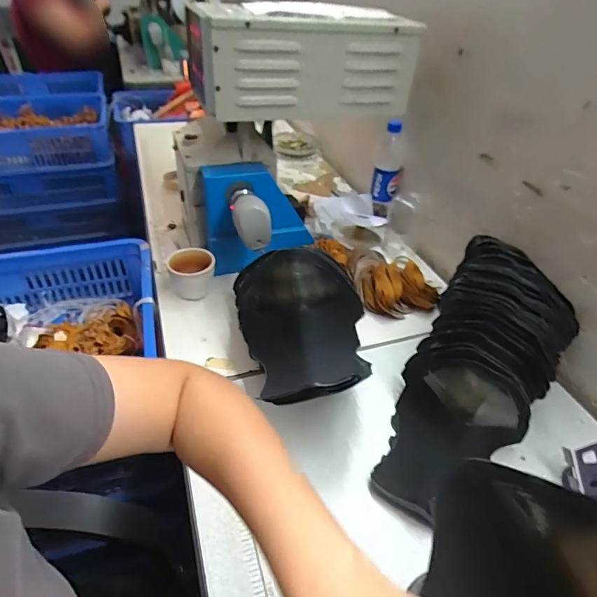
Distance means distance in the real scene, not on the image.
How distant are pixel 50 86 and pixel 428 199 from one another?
1.615m

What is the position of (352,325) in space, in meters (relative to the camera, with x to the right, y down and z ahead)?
(0.076, 0.038, 0.591)

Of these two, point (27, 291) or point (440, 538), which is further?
point (27, 291)

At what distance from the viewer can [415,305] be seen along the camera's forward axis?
76.9 centimetres

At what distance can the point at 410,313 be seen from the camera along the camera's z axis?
2.495 feet

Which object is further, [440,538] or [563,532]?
[440,538]

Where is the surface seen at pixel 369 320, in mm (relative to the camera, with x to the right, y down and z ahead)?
(125, 39, 736)

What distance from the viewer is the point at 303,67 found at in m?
0.619

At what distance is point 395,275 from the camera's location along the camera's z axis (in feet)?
2.423

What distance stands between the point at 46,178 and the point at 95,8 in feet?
3.498

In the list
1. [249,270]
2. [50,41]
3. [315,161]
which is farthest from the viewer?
[50,41]

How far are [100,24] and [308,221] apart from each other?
68.83 inches

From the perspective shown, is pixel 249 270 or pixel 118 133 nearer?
pixel 249 270

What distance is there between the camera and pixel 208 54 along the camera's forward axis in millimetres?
620

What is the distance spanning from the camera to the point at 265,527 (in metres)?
0.250

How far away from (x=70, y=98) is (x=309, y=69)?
132.1cm

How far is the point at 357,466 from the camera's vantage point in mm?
531

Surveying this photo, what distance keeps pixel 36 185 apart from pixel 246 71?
112.0 cm

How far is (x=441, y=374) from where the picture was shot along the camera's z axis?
51.0 centimetres

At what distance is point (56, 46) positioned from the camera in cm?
210.0

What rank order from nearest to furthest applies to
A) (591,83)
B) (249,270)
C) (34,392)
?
(34,392), (591,83), (249,270)

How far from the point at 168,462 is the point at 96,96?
144.2cm

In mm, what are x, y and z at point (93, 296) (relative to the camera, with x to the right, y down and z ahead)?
(-446, -5, 912)
